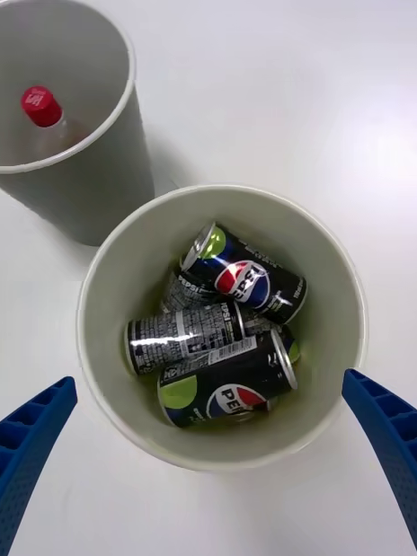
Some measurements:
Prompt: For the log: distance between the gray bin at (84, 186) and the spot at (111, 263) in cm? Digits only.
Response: 11.7

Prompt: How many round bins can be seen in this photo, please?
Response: There are two round bins.

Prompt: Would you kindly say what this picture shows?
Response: Two round bins stand on a white surface, one holding mostly black Pepsi cans and the other holding a bottle with a red cap, with blue gripper fingers at the sides.

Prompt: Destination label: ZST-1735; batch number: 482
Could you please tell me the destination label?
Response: The destination label is ZST-1735.

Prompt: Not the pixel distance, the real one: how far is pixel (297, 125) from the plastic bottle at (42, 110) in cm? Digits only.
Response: 37.7

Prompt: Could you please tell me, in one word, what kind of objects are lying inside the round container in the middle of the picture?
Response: Cans

